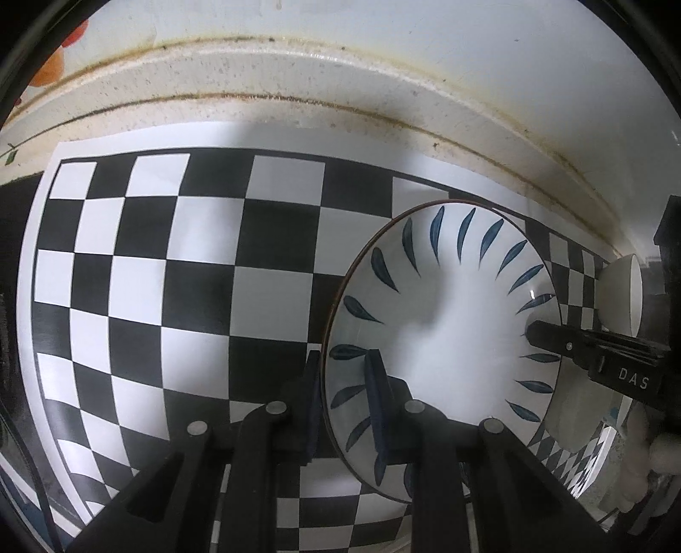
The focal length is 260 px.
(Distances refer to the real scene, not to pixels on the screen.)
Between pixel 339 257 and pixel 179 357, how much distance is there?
0.110 meters

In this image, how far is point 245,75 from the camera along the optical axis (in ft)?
0.391

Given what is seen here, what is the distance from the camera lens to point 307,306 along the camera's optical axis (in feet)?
0.466

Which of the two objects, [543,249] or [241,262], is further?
[543,249]

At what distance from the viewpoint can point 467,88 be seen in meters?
0.121

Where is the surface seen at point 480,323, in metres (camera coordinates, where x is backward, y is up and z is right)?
(-0.154, -0.024, 0.092)

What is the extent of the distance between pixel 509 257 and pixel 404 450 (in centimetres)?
14.2

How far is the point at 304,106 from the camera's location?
14.3 centimetres

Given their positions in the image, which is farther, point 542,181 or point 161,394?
point 542,181

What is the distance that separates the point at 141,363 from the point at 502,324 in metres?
0.236

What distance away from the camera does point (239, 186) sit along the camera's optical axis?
13.4cm

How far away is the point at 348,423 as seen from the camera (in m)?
0.114

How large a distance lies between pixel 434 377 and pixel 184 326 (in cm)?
15.1

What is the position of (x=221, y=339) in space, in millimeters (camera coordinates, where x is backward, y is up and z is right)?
(-130, -28, -66)

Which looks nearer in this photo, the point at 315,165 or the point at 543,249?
the point at 315,165

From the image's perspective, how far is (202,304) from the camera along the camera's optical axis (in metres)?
0.128

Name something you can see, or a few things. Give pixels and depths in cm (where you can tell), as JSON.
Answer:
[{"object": "checkered mat", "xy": [170, 276], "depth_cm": 12.4}, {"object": "white bowl", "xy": [621, 293]}]

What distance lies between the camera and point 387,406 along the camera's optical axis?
0.252 ft
